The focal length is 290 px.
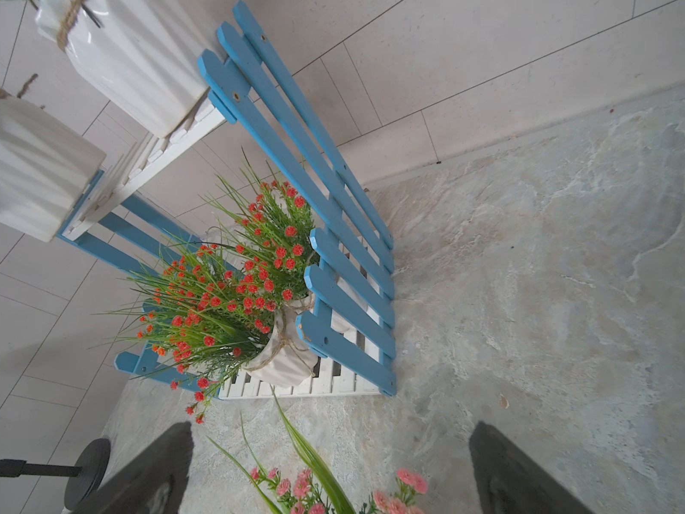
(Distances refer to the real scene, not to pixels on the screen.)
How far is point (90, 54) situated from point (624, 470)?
1.442 feet

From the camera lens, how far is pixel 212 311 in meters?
0.280

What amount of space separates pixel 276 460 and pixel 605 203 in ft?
1.491

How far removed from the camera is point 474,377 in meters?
0.284

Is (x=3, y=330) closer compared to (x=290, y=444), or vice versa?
(x=290, y=444)

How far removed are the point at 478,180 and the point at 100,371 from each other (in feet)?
3.017

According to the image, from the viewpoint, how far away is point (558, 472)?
221mm

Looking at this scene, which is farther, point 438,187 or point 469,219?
point 438,187

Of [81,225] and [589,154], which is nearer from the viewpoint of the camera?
[81,225]

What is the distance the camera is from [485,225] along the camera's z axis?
362 mm

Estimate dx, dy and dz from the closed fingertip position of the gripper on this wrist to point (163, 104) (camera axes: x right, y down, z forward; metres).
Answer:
(-0.122, -0.154, 0.108)

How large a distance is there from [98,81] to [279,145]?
12.2 cm

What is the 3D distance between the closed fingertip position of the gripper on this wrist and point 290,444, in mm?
312

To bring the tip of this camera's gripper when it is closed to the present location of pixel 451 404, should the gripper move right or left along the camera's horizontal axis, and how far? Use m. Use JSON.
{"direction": "right", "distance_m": 0.110}

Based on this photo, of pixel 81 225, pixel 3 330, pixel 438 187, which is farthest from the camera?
pixel 3 330

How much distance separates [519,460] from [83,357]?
0.920m

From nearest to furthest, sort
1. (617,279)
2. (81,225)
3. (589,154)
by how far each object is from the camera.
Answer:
1. (617,279)
2. (81,225)
3. (589,154)

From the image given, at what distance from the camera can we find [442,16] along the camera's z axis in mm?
341

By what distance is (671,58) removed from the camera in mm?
326

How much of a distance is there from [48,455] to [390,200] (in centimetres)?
89.3

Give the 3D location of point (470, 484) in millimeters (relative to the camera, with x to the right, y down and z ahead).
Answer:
(109, 183, 243)

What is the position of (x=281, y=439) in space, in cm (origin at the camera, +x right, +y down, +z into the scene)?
(-7.9, 22.1, 35.9)

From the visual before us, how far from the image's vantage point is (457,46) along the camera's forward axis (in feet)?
1.180

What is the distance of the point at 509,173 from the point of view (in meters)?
0.382

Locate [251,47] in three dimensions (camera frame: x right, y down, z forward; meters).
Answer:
(-0.075, -0.156, 0.236)

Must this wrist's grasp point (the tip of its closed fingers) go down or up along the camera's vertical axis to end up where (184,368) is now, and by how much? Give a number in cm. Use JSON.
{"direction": "down", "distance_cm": 4.2}

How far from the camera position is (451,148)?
46.4cm
